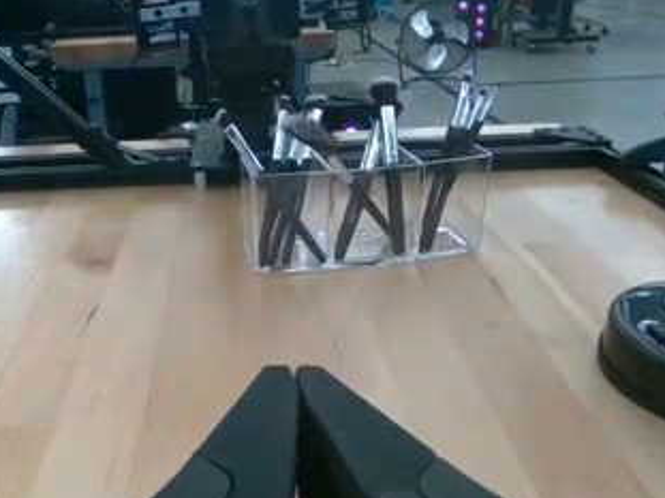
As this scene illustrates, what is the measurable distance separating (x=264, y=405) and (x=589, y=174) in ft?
2.42

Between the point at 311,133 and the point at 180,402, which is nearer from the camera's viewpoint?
the point at 180,402

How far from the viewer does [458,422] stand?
0.37 m

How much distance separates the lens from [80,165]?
2.404 feet

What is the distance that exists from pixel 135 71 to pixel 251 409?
6.918ft

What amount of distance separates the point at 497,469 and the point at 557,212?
37.5 cm

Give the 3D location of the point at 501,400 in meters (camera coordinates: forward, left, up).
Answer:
(0.388, -0.089, -0.083)

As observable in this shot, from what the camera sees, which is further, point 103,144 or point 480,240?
point 103,144

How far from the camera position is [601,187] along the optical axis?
2.405ft

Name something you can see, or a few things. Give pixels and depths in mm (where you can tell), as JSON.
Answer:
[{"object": "makeup brushes", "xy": [366, 165], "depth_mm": 565}, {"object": "clear organizer", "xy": [458, 210]}]

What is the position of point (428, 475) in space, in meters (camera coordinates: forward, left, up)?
(0.071, -0.010, -0.023)

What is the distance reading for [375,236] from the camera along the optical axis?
0.56 metres

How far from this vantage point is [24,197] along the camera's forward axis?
2.250 feet

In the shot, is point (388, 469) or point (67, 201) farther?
point (67, 201)

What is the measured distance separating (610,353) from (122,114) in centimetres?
191.0

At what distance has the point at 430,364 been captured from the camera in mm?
422

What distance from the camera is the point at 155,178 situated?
0.73 metres

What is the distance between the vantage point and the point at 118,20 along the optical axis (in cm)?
212.6
